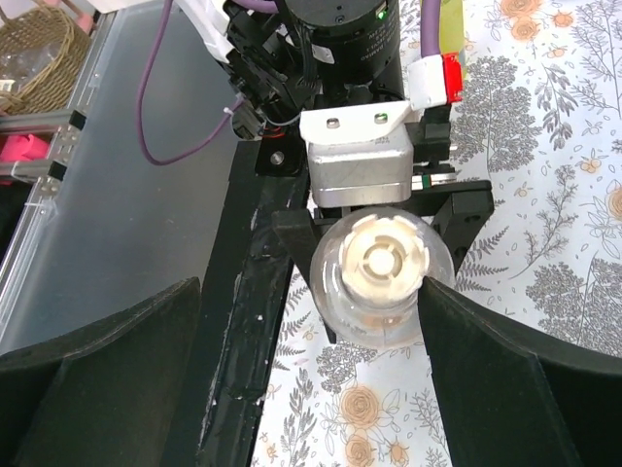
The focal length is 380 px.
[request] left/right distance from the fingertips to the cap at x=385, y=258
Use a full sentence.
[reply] Measured left/right from the fingertips, the cap at x=385, y=258 sits 0.027 m right.
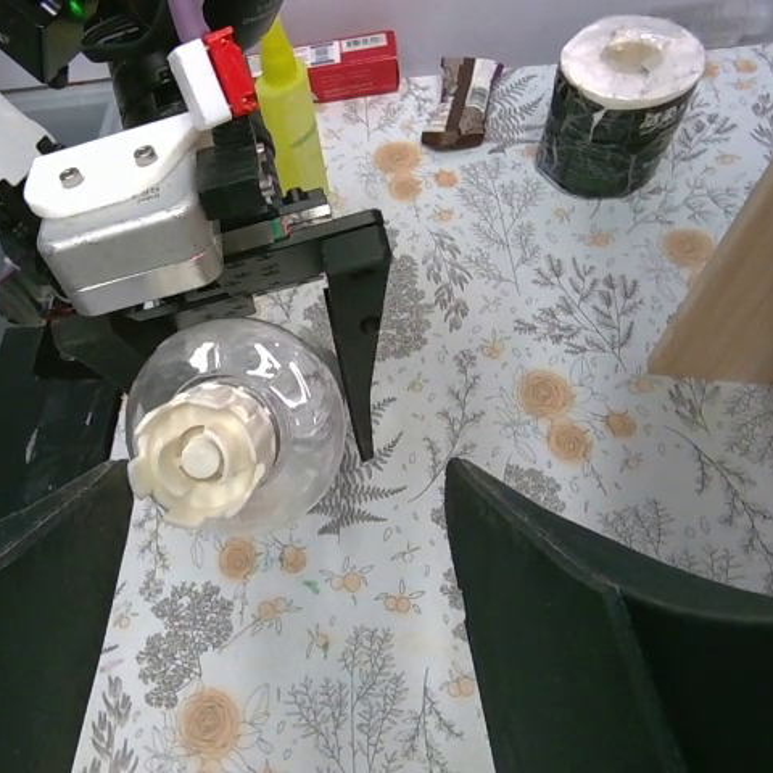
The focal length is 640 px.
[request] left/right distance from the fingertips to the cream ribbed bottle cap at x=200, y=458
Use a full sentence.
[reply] Measured left/right from the fingertips, the cream ribbed bottle cap at x=200, y=458 sits 0.020 m left.
